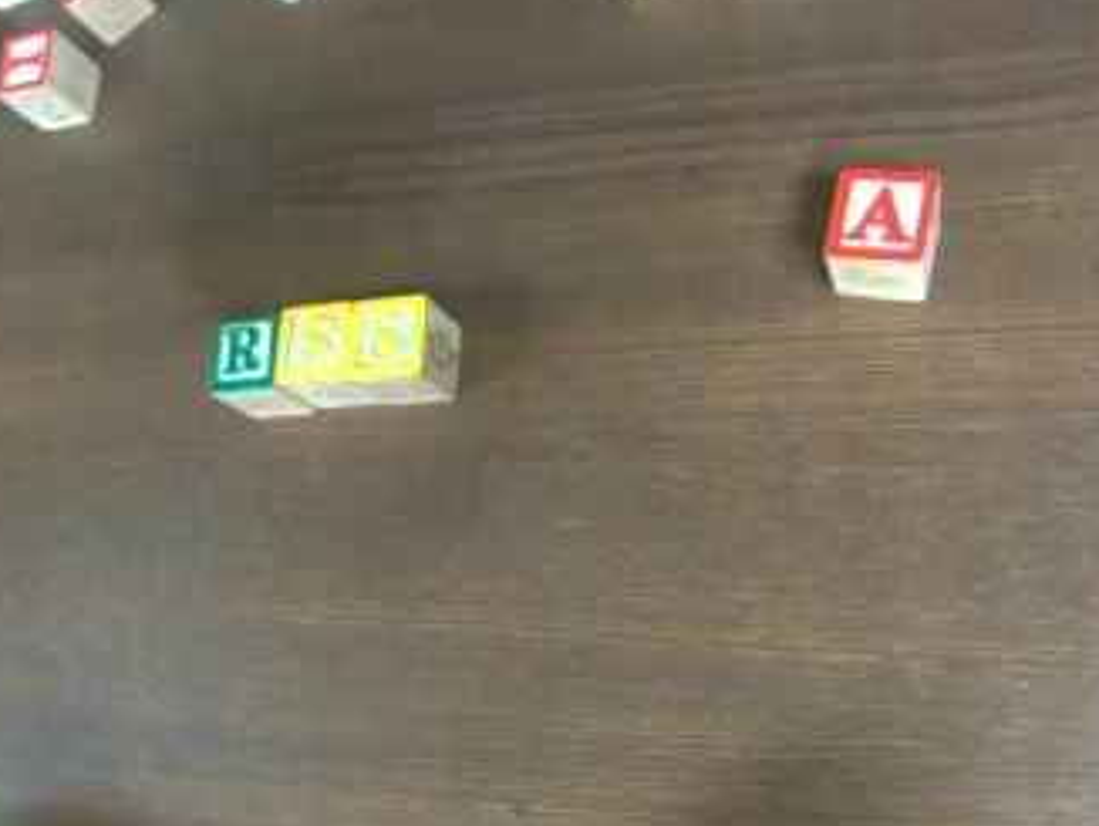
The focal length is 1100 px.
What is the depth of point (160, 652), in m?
0.439
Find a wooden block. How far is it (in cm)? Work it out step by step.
Pixel: (884, 230)
Edge pixels: (878, 298), (889, 171)
Apparent size = sqrt((889 - 878)^2 + (298 - 171)^2) = 127 px
True size: about 4.0 cm
Distance from the camera = focal length * true size / apparent size = 1100 * 4.0 / 127 = 34.6 cm
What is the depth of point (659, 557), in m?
0.374
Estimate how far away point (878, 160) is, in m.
0.376
